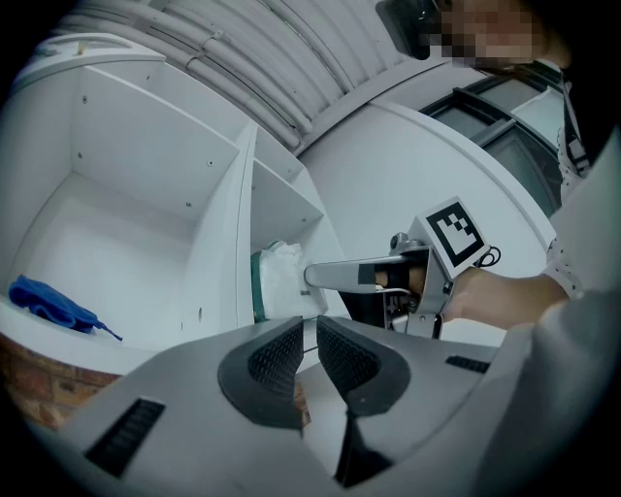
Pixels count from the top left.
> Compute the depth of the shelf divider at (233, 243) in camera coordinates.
131 millimeters
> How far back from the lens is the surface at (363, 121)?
910 millimeters
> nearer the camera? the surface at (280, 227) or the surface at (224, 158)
the surface at (224, 158)
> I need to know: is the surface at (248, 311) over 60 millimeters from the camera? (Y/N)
Y
